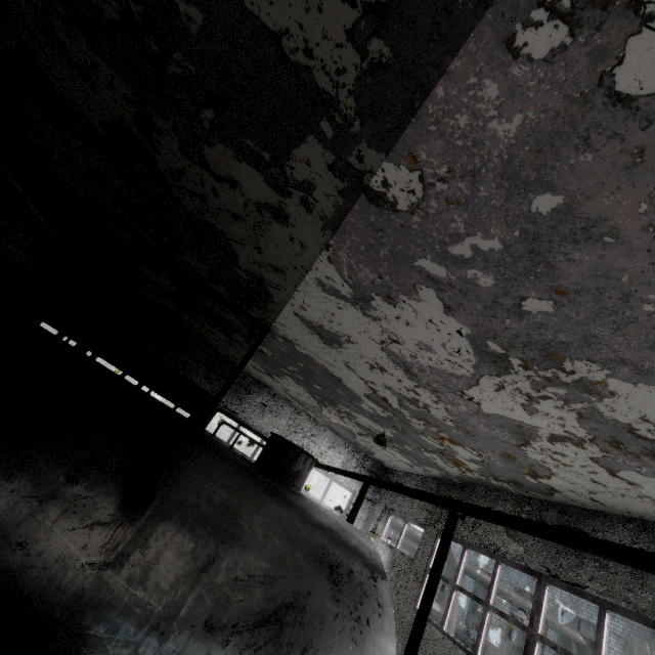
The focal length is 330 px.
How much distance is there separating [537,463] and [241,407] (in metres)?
11.9

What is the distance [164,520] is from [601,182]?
4.49m

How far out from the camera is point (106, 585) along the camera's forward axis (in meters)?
2.18

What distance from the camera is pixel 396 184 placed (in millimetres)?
3672

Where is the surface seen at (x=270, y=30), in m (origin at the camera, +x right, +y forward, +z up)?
(-0.53, 3.04, 2.76)

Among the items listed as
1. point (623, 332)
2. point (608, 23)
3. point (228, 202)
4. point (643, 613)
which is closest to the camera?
point (608, 23)

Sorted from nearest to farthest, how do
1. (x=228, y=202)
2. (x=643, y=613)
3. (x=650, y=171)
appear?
(x=650, y=171), (x=228, y=202), (x=643, y=613)

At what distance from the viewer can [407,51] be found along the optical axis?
8.73 ft

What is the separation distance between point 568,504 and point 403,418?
4661 millimetres

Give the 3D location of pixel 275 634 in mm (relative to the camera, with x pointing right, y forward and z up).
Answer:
(-395, 2506, -2345)

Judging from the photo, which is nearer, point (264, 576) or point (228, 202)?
point (264, 576)

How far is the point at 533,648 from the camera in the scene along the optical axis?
7.46 meters

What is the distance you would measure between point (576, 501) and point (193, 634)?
9.63m

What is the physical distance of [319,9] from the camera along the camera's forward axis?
8.96 ft

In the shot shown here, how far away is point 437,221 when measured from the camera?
3787mm

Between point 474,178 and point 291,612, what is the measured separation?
4.17 m

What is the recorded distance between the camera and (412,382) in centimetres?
746

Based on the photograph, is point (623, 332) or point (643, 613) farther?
point (643, 613)

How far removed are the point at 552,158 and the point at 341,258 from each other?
2978 millimetres

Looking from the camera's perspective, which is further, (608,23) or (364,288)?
(364,288)

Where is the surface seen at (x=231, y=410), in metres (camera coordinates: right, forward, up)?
(-4.44, 15.19, -3.87)

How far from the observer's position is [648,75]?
2129 mm

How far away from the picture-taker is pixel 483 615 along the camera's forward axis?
8.77 m
